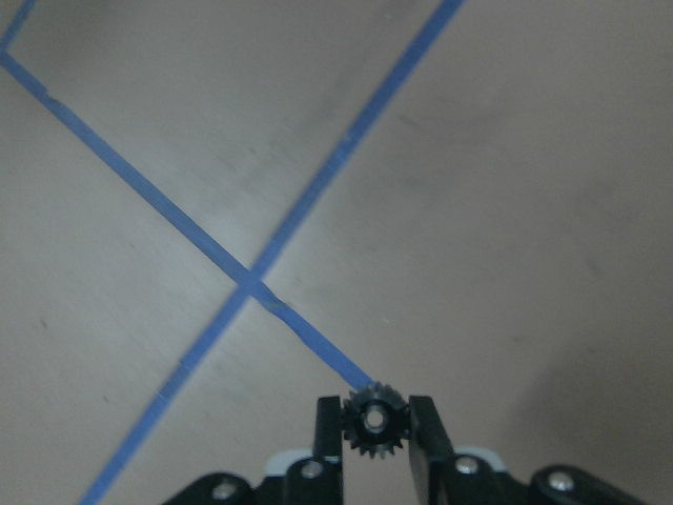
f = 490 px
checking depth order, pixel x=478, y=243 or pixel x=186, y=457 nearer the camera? pixel x=478, y=243
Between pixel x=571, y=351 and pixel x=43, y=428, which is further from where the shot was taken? pixel x=43, y=428
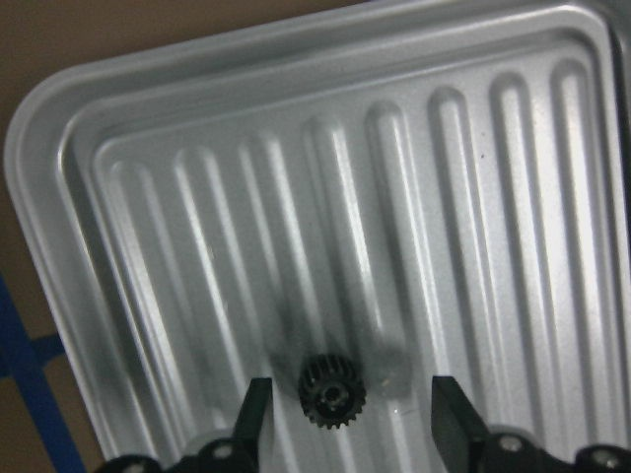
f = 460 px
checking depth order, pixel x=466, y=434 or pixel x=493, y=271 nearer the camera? pixel x=466, y=434
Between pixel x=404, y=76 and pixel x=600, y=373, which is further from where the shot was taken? pixel x=600, y=373
